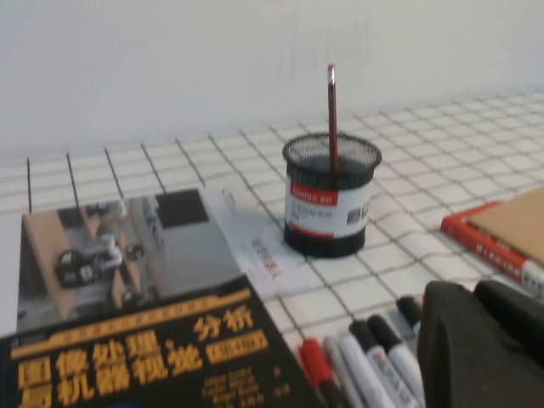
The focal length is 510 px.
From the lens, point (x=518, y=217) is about 53.2cm away.
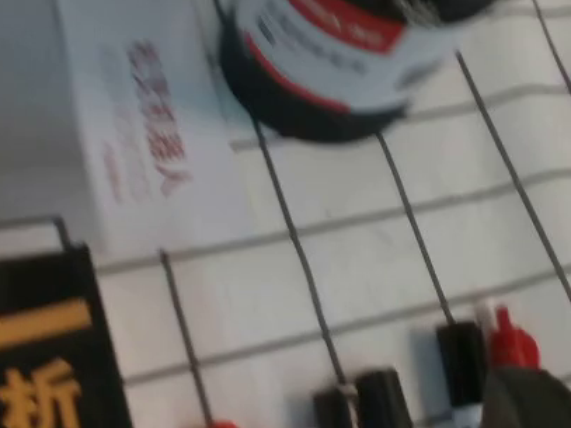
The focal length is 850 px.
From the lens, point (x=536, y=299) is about 31.6cm away.
